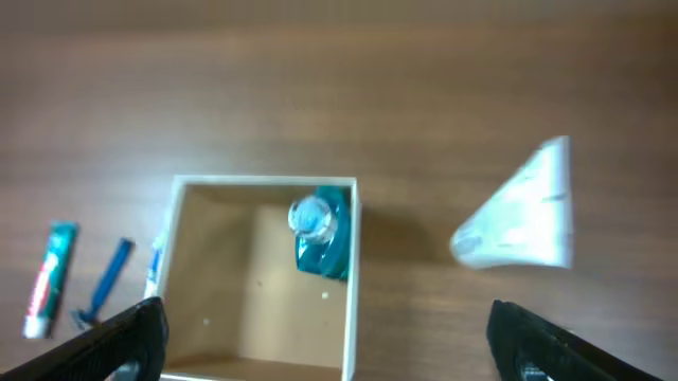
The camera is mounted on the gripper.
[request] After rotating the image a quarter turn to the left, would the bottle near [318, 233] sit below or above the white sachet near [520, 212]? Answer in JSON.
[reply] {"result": "below"}
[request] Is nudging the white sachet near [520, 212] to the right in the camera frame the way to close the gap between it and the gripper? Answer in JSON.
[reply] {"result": "no"}
